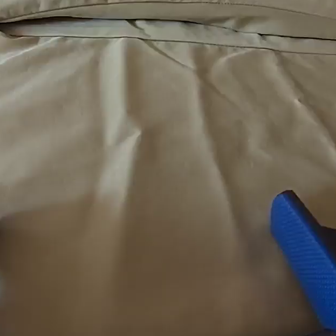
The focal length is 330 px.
Calculate the distance from the spot at pixel column 145, row 97 to the spot at pixel column 199, row 237.
A) 0.081 m
B) 0.041 m
Answer: A
Please compare the spot at pixel column 145, row 97 and the spot at pixel column 185, row 161 and say which is nearer to the camera.
A) the spot at pixel column 185, row 161
B) the spot at pixel column 145, row 97
Answer: A
distance camera the spot at pixel column 319, row 205
A) 0.123 m
B) 0.268 m
C) 0.585 m
D) 0.056 m
Answer: A
